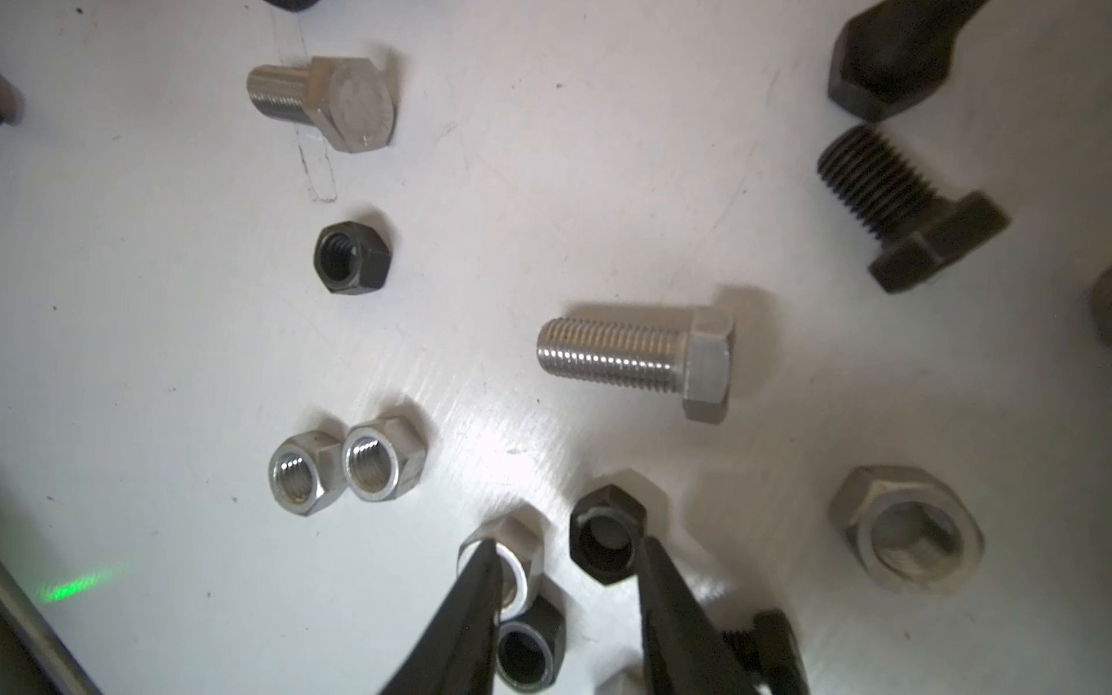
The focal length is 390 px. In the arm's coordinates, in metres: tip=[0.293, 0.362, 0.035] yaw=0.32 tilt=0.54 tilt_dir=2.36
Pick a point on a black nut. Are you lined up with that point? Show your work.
Black nut: pixel (604, 542)
Spot straight below the gripper: (579, 531)
Gap right in the image ≈ 0.005 m
Gap up in the image ≈ -0.007 m
Image right, in the arm's axes = (cos(yaw), sin(yaw)) = (cos(0.32), sin(0.32)) = (0.949, 0.315)
Image up, in the arm's axes = (-sin(yaw), cos(yaw)) = (-0.315, 0.949)
Move = gap right × image right + gap up × image up = 0.005 × (0.949, 0.315) + (-0.007) × (-0.315, 0.949) = (0.007, -0.005) m
New position = tip + move = (0.293, 0.362) + (0.007, -0.005) = (0.300, 0.357) m
Length of the move = √(0.007² + (-0.005)²) = 0.009 m
Lined up (within 0.02 m)? 0.009 < 0.02, so yes
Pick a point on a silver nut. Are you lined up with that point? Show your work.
Silver nut: pixel (520, 545)
Spot straight below the gripper: (579, 531)
Gap right in the image ≈ -0.019 m
Gap up in the image ≈ -0.007 m
Image right, in the arm's axes = (cos(yaw), sin(yaw)) = (cos(0.32), sin(0.32)) = (0.949, 0.315)
Image up, in the arm's axes = (-sin(yaw), cos(yaw)) = (-0.315, 0.949)
Move = gap right × image right + gap up × image up = -0.019 × (0.949, 0.315) + (-0.007) × (-0.315, 0.949) = (-0.016, -0.013) m
New position = tip + move = (0.293, 0.362) + (-0.016, -0.013) = (0.277, 0.349) m
Length of the move = √((-0.016)² + (-0.013)²) = 0.021 m
Lined up (within 0.02 m)? 0.021 ≥ 0.02, so no
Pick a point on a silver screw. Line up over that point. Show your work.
Silver screw: pixel (637, 355)
Spot straight below the gripper: (579, 531)
Gap right in the image ≈ 0.016 m
Gap up in the image ≈ 0.046 m
Image right, in the arm's axes = (cos(yaw), sin(yaw)) = (cos(0.32), sin(0.32)) = (0.949, 0.315)
Image up, in the arm's axes = (-sin(yaw), cos(yaw)) = (-0.315, 0.949)
Move = gap right × image right + gap up × image up = 0.016 × (0.949, 0.315) + 0.046 × (-0.315, 0.949) = (0.001, 0.049) m
New position = tip + move = (0.293, 0.362) + (0.001, 0.049) = (0.294, 0.411) m
Length of the move = √(0.001² + 0.049²) = 0.049 m
Lined up before the move (within 0.02 m)? 0.049 ≥ 0.02, so no
